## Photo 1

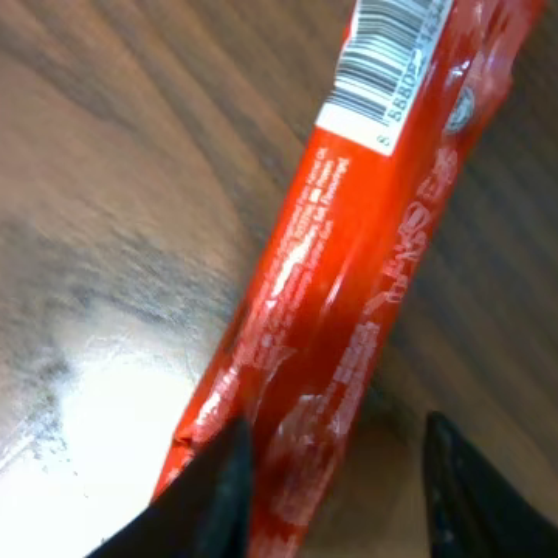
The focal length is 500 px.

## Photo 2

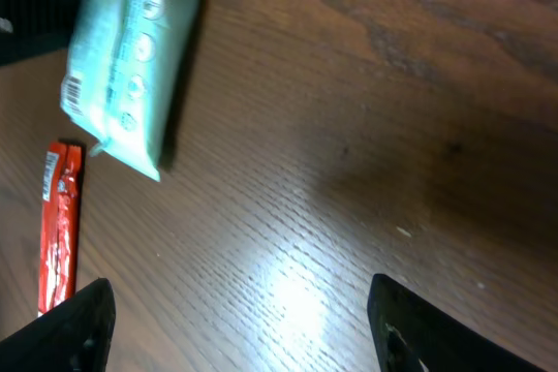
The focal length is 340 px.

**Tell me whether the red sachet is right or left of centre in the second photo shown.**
Left

